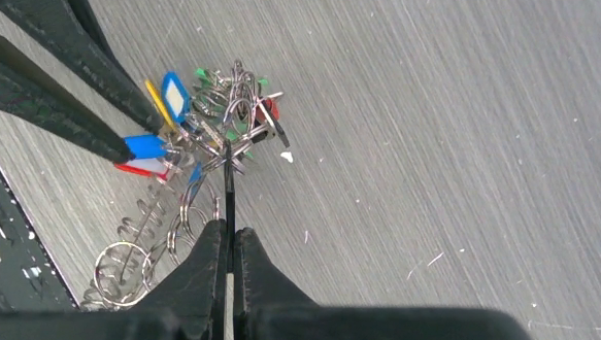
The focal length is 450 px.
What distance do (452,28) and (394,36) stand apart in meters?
0.052

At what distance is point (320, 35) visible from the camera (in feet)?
1.163

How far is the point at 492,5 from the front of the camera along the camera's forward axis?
39.8 cm

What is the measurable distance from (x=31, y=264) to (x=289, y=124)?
21.7 centimetres

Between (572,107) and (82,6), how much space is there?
16.83 inches

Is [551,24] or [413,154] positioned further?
[551,24]

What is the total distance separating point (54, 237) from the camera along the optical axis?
30.1 centimetres

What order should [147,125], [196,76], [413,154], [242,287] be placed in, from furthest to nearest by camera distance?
[413,154] > [196,76] > [147,125] > [242,287]

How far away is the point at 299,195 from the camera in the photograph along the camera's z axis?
0.353 metres

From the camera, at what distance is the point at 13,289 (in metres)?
0.293

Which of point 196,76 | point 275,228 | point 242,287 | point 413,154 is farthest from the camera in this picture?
point 413,154

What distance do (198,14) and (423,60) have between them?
184 millimetres

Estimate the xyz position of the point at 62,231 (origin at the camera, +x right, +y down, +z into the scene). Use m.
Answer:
(-0.173, 0.045, 0.302)

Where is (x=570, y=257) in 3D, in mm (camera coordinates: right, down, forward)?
(237, 78, 426)

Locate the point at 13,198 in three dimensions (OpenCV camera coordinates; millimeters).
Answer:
(-205, 20, 293)

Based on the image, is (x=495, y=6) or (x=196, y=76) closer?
(x=196, y=76)

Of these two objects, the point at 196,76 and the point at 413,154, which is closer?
the point at 196,76

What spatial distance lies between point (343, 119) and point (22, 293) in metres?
0.275

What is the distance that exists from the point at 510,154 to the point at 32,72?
0.384m

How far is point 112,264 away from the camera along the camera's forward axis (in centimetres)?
31.1

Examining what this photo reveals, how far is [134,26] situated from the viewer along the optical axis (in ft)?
1.029

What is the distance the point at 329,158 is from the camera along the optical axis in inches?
14.15

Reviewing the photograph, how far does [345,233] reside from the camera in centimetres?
36.5
